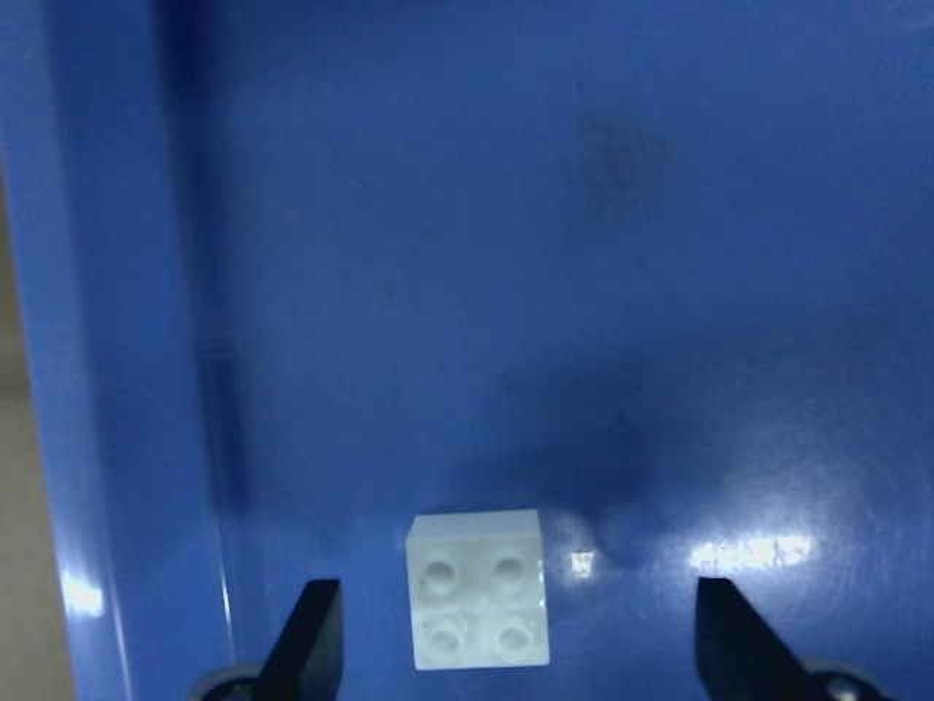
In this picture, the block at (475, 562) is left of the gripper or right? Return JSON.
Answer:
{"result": "left"}
